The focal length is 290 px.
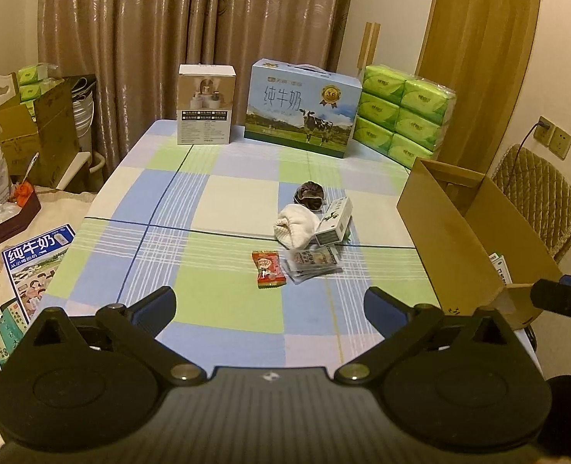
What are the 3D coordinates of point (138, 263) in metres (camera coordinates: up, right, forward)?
(-0.047, -0.212, 0.378)

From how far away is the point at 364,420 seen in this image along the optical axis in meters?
0.047

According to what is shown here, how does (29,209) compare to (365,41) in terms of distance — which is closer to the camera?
(29,209)

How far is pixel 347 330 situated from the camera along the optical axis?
0.359m

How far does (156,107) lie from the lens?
140.3 cm

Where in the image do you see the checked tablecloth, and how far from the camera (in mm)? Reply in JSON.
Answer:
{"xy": [216, 189], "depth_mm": 539}

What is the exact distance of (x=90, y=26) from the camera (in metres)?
0.967

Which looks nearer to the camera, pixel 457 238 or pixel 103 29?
pixel 457 238

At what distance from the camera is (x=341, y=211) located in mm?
476

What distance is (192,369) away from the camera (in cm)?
6.2

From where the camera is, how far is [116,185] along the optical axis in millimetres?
494

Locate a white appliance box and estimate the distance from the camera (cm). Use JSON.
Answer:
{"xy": [206, 104], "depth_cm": 59.5}

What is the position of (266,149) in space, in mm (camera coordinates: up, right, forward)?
(206, -46, 698)

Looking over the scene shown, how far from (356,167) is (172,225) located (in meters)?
0.476

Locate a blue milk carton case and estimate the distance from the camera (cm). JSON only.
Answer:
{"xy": [302, 107], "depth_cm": 65.4}

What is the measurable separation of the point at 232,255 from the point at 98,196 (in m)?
0.293

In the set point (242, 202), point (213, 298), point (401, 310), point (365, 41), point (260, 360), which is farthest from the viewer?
point (365, 41)

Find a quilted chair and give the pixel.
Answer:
(540, 193)

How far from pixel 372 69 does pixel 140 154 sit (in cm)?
65.2

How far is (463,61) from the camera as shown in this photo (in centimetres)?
66.1

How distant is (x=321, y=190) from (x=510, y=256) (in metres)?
0.425
